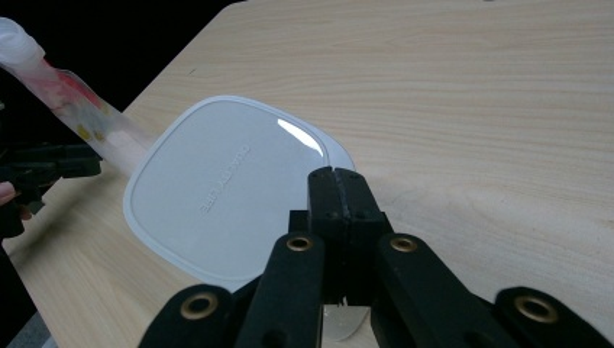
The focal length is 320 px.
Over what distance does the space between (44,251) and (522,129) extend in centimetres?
54.3

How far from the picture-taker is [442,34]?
326 mm

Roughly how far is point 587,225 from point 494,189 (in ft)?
0.165

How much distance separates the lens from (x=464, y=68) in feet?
0.935

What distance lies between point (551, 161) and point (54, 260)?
0.514 m

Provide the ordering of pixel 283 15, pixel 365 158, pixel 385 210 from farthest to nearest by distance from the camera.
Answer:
pixel 283 15 → pixel 365 158 → pixel 385 210

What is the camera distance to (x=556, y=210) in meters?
0.187

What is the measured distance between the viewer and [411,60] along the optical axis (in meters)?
0.322

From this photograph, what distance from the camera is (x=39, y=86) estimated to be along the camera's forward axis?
192mm

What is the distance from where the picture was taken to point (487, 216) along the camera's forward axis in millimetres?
202

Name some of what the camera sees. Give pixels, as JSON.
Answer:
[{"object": "white rounded-square lid", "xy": [225, 196]}]

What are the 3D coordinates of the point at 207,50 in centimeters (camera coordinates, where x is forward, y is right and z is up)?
(57.3, -18.0, 22.5)

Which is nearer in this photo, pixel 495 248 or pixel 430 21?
pixel 495 248

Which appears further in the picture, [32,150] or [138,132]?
[32,150]

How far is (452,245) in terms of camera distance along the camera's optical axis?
201mm

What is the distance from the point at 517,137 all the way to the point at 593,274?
10.0cm

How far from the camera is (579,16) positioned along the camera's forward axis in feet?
0.869

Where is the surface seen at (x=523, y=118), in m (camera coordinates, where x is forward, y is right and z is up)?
(0.232, 0.161, 0.041)
